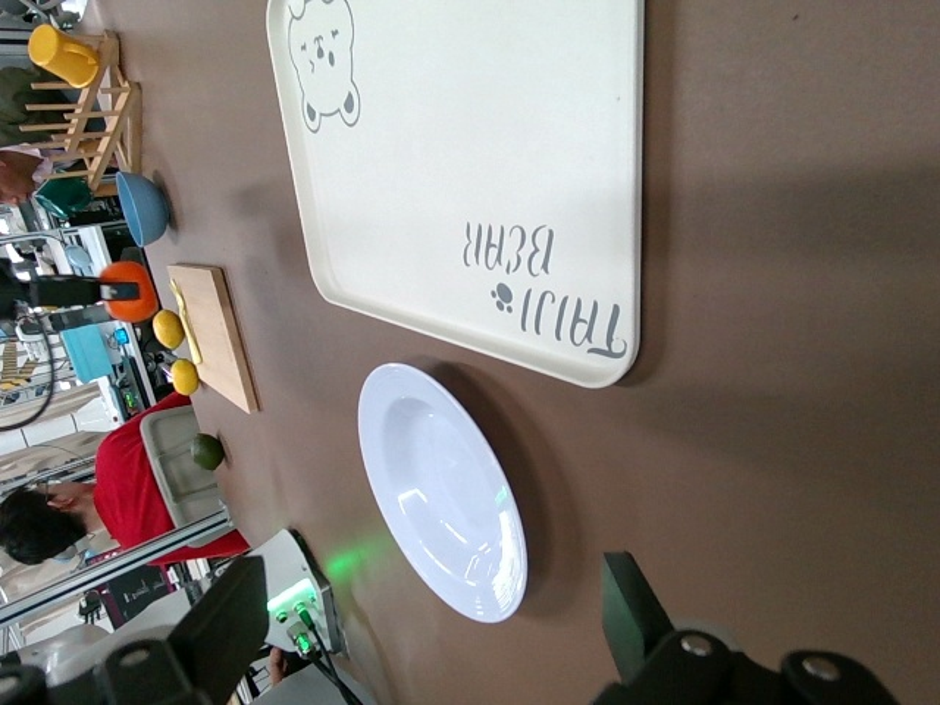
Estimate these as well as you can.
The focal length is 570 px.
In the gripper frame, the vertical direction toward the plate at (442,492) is down.
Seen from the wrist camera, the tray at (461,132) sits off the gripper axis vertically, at 17.4 centimeters up.
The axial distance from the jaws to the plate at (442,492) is 32.0 centimeters.
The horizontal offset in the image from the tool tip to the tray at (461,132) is 0.6 centimeters to the right.
